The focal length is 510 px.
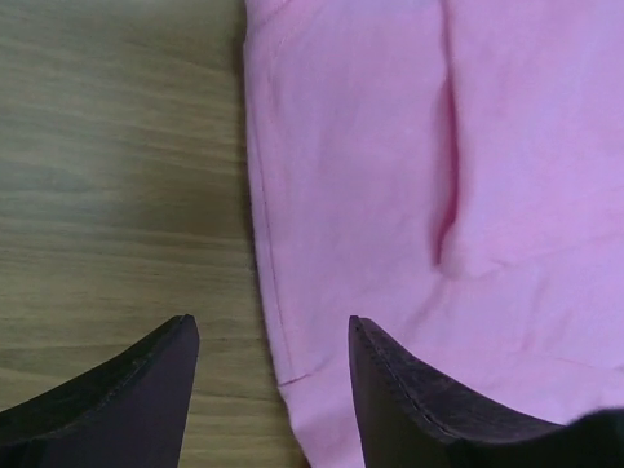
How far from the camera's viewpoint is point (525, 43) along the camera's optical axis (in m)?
0.178

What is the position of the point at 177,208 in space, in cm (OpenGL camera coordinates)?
(-4.6, 0.9, -17.3)

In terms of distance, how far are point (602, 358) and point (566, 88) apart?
0.138 m

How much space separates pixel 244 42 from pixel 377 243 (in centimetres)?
8.5

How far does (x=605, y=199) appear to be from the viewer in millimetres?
204

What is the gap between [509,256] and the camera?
0.691 feet

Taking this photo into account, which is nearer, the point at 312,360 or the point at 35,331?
the point at 35,331

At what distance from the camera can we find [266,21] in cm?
15.5

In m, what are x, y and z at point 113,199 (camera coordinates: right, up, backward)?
(-0.067, 0.011, -0.167)

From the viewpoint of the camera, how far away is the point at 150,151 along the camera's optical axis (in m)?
0.164

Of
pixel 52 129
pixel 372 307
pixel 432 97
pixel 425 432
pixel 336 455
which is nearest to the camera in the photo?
pixel 425 432

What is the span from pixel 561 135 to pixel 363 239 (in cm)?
8.3

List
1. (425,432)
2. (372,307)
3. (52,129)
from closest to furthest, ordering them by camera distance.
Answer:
(425,432) < (52,129) < (372,307)

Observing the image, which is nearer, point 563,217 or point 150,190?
point 150,190

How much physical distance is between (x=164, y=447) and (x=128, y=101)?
0.339ft

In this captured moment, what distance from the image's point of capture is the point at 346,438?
8.88 inches

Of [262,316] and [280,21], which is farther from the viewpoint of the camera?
[262,316]

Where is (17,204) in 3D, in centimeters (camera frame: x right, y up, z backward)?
(-9.6, 0.9, -16.1)

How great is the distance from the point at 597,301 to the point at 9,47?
0.248m

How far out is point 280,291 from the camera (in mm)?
191

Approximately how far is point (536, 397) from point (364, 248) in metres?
0.128

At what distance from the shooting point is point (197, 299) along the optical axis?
0.616 ft

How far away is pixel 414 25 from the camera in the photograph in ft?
0.538
